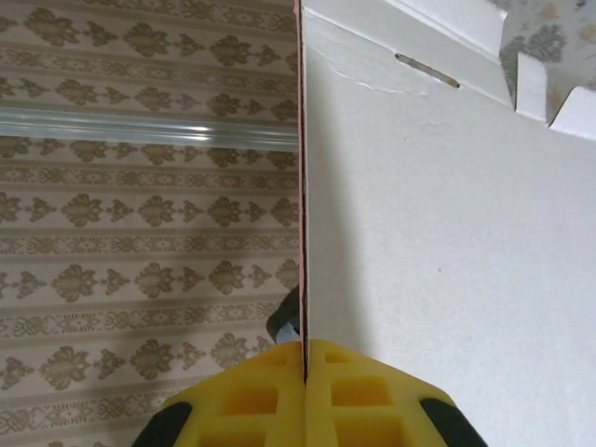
> Which one is deeper in the image, the spot at (275, 61) or the spot at (552, 52)? Use a full sentence.
Out of the spot at (552, 52) and the spot at (275, 61), the one further from the camera is the spot at (275, 61).
> Measure the spot at (552, 52) to the spot at (293, 388), straight line. Use a full sentence.
The straight-line distance between the spot at (552, 52) and the spot at (293, 388) is 0.456 m.
> Camera distance of the spot at (293, 388)? Use a full sentence.
The camera sees the spot at (293, 388) at a depth of 0.069 m.
> Say the depth of the spot at (288, 182). Use a full sentence.
Looking through the camera, the spot at (288, 182) is about 0.840 m away.
